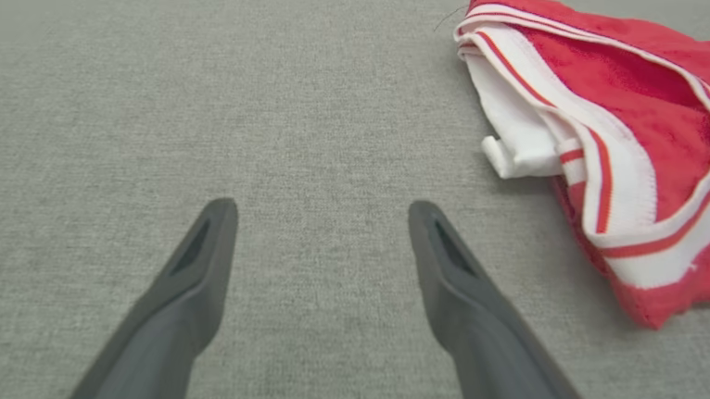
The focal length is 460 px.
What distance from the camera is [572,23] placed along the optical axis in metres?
0.228

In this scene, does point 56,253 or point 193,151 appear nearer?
point 56,253

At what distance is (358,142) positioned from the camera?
0.202m

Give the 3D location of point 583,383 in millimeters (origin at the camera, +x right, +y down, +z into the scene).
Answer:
(68, 55, 138)

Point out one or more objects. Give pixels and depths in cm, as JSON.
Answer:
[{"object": "garment", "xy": [672, 131], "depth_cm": 17.6}]

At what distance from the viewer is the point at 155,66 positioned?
9.56 inches

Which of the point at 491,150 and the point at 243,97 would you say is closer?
the point at 491,150

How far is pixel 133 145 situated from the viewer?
0.195 m

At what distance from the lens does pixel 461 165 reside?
0.196 metres

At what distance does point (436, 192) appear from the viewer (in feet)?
0.604

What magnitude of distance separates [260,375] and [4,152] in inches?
6.11

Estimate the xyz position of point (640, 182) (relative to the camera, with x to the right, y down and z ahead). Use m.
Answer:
(0.097, -0.006, 0.158)

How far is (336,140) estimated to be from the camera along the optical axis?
20.3 cm

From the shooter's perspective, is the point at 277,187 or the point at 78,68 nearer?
the point at 277,187

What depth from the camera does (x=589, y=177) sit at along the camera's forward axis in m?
0.160

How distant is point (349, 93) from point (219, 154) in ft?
0.244

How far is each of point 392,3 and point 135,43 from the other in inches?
6.94

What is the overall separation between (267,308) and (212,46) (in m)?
0.179
